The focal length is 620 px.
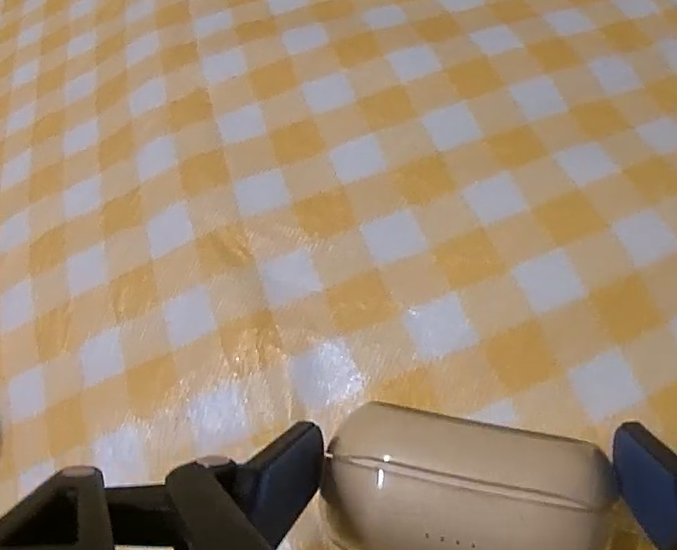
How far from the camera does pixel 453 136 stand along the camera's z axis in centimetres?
23.1

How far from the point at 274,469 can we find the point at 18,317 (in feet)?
0.555

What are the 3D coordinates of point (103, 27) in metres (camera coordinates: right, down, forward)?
(-0.139, -0.137, 0.316)

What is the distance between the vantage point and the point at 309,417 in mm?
189

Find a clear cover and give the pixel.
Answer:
(470, 509)

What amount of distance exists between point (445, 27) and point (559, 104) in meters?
0.069

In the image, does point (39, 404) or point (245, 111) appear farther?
point (245, 111)

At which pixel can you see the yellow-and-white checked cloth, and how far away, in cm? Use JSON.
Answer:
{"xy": [460, 167], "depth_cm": 22.3}

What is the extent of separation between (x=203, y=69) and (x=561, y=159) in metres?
0.167

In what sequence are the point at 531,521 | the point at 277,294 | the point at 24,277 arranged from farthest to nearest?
the point at 24,277 > the point at 277,294 > the point at 531,521

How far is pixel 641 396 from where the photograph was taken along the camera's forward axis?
0.552 ft

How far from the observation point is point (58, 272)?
23.8 centimetres

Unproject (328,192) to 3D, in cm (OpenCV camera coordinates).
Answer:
(-0.4, -3.0, 22.8)

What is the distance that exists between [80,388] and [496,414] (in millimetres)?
145

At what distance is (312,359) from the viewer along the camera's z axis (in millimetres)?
197

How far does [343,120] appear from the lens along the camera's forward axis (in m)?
0.244

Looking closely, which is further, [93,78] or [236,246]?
[93,78]

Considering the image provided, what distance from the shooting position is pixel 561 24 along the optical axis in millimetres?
255

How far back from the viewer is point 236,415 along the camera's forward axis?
0.633 ft
